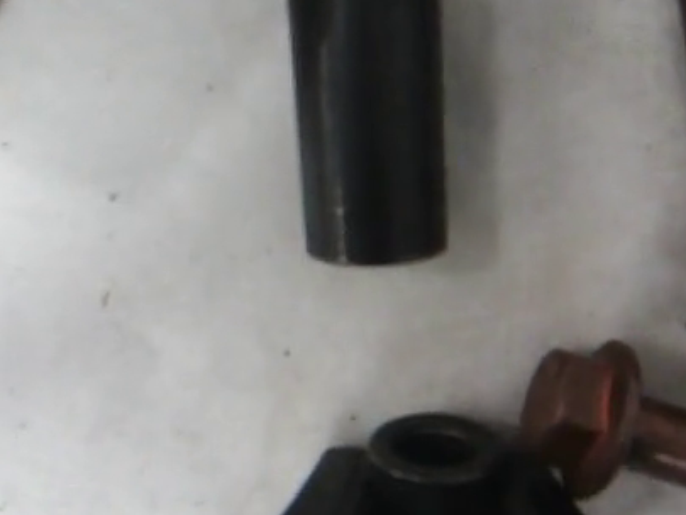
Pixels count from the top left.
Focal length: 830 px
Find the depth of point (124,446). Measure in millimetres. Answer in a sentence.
The depth of point (124,446) is 125 millimetres.

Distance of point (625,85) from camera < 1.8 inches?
no

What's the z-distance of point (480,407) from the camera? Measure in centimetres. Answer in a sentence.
The distance between the lens and point (480,407) is 11.5 centimetres.

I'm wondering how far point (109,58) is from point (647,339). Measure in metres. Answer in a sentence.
The actual distance between point (647,339) and point (109,58) is close to 0.080 metres.

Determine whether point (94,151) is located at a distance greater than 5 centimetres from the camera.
yes

